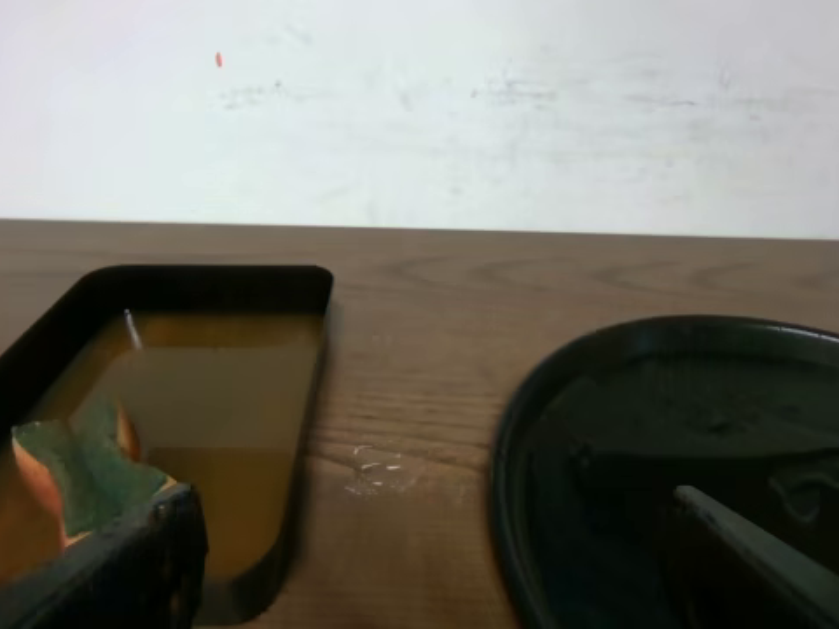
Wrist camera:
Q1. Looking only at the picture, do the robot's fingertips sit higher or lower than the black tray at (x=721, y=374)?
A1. lower

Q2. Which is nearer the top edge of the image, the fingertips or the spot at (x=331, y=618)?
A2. the fingertips

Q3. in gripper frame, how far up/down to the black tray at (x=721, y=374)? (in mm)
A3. 138 millimeters down

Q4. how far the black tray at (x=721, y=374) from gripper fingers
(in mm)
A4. 361 millimeters

